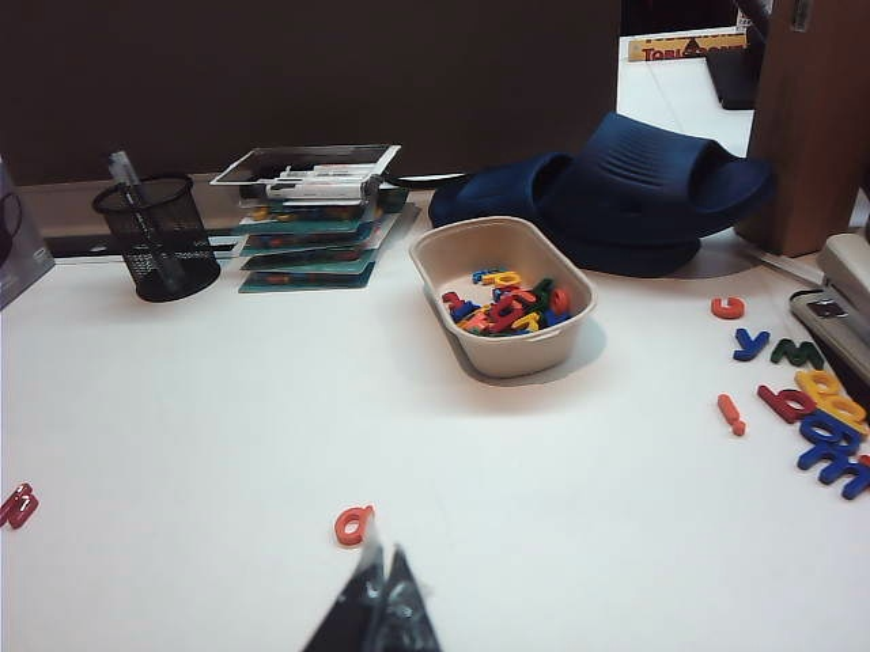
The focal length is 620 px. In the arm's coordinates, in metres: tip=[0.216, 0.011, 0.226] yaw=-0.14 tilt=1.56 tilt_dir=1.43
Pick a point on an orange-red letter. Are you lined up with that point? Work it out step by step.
Orange-red letter: pixel (354, 523)
Spot straight below the gripper: below the image
Error right in the image ≈ -0.072 m
Error up in the image ≈ 0.184 m
Image right, in the arm's axes = (cos(yaw), sin(yaw)) = (cos(-0.14), sin(-0.14)) = (0.990, -0.140)
Image up, in the arm's axes = (-sin(yaw), cos(yaw)) = (0.140, 0.990)
Move = error right × image right + error up × image up = -0.072 × (0.990, -0.140) + 0.184 × (0.140, 0.990) = (-0.046, 0.192) m
Target = tip + move = (0.216, 0.011) + (-0.046, 0.192) = (0.170, 0.203) m
Length of the move = √((-0.046)² + 0.192²) = 0.197 m
Lined up (within 0.02 m)? 0.197 ≥ 0.02, so no
